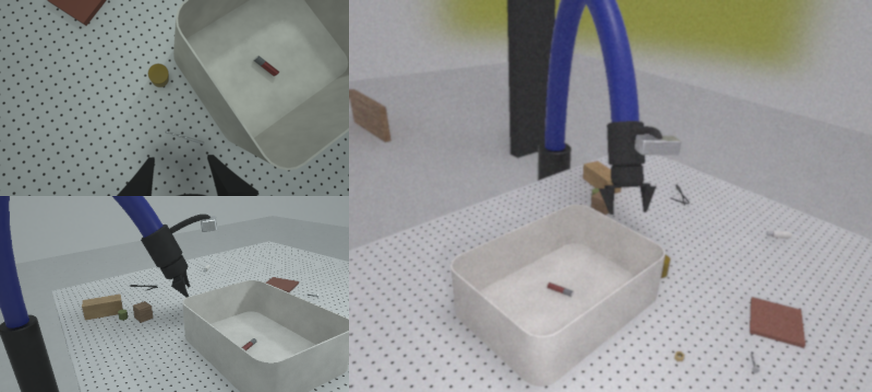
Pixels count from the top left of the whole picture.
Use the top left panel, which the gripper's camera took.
Prompt: Tell me the horizontal and vertical moves to align the end effector with the bin at 260,98.
Response: right: 0.142 meters, up: 0.039 meters

Prompt: how far do the fingers have to go forward to get to the drill bit at 185,137
Response: roughly 0.056 meters

Prompt: to point at the cylinder at 158,75 how must the gripper move in left right and up down
Response: left: 0.027 meters, up: 0.082 meters

Prompt: the move, not forward, that aims the claw at the battery at 266,66?
Response: right: 0.149 meters, up: 0.091 meters

Prompt: Need depth of the bin at 260,98 from the camera.
Response: roughly 0.210 meters

Prompt: Along the tool's pointing axis, how far past the tip is the cylinder at 158,75?
Response: roughly 0.070 meters

Prompt: The gripper needs to line up with the drill bit at 185,137; what side-to-side move does that take?
Response: right: 0.014 meters

